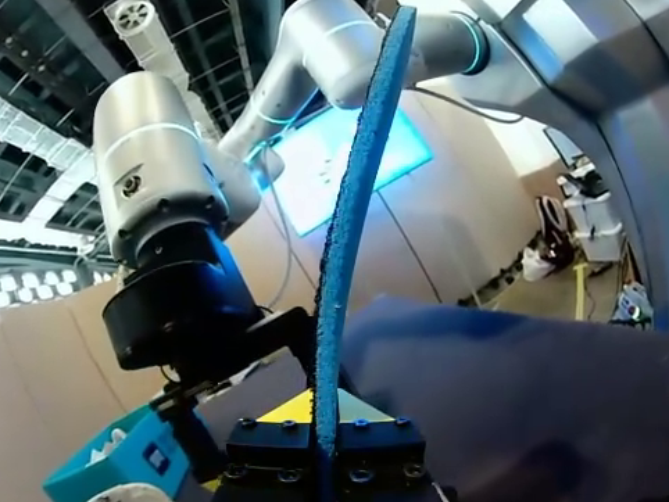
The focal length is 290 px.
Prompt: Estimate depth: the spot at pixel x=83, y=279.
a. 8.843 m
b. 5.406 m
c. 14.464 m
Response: b

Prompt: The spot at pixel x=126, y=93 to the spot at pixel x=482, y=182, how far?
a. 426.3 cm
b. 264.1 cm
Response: b

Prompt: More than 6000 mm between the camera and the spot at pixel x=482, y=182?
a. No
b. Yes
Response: a

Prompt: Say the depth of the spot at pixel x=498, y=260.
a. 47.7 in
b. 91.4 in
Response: b

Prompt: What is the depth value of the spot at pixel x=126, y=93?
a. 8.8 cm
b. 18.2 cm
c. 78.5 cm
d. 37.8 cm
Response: b

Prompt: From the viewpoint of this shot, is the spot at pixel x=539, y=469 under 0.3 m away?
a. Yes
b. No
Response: a

